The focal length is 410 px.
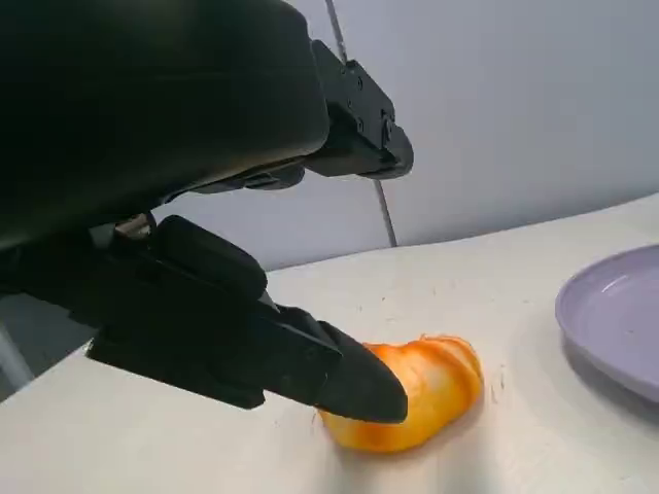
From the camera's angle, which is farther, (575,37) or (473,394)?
(575,37)

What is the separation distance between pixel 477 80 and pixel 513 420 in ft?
1.158

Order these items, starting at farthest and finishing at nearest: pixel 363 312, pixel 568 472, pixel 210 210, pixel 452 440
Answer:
1. pixel 210 210
2. pixel 363 312
3. pixel 452 440
4. pixel 568 472

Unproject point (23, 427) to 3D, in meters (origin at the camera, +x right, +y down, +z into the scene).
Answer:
(-0.303, 0.175, 0.390)

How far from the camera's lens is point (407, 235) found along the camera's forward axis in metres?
0.527

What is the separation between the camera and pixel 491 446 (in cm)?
21.8

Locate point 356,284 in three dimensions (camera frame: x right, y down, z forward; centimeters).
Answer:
(2.5, 4.2, 47.3)

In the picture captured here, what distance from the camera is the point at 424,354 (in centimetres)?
23.7

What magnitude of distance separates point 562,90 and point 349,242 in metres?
0.301

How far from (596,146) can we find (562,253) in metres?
0.144

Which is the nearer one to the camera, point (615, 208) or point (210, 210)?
point (615, 208)

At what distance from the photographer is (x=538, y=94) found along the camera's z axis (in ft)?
1.425

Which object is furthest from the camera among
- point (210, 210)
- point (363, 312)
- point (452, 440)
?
point (210, 210)

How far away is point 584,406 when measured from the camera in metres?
0.223

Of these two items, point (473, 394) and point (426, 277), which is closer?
point (473, 394)

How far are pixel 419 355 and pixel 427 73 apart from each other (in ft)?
1.079

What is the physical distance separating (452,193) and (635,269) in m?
0.228

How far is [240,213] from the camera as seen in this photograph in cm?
55.4

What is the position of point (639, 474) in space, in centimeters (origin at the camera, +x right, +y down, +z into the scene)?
(13.7, 10.2, 18.0)

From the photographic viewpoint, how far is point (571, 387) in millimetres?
239

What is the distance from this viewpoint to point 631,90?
42.1cm

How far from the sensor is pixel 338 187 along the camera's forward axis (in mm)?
511

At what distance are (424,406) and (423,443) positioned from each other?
30 millimetres
